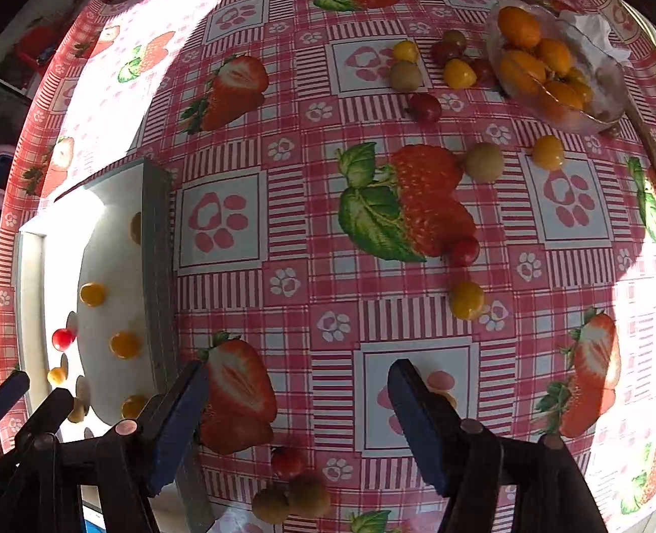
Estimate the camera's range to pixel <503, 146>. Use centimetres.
18.1 centimetres

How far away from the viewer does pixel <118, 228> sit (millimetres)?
219 millimetres

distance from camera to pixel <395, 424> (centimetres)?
16.6 centimetres

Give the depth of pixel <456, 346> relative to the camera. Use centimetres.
16.9 centimetres

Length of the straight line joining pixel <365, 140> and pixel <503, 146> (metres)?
0.099 metres

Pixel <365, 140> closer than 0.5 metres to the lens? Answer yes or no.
Yes

